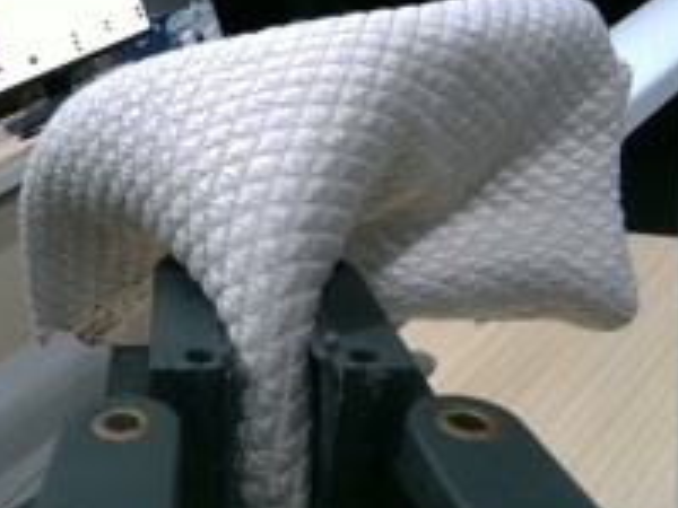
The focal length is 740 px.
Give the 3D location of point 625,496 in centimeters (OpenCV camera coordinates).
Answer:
(16.8, 14.6, 48.5)

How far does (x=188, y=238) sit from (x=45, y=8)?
2094 millimetres

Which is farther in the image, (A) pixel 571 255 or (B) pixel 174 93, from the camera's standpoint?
(A) pixel 571 255

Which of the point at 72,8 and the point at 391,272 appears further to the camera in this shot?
the point at 72,8

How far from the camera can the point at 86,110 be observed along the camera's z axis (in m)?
0.095

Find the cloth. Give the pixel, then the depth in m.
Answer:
[337, 167], 0.091 m

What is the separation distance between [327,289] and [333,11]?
1600mm

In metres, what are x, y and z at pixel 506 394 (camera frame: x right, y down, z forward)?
(0.123, 0.107, 0.593)

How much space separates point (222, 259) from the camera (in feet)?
0.290

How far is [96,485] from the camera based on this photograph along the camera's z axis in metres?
0.058

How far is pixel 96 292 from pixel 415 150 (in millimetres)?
58

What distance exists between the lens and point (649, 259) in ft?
2.328

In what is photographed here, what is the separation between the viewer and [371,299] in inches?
3.73

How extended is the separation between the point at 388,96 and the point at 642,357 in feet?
1.811

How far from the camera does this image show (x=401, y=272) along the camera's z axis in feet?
0.402

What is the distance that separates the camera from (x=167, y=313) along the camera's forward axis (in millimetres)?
85

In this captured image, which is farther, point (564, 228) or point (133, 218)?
point (564, 228)

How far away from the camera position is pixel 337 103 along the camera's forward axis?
9.2 centimetres
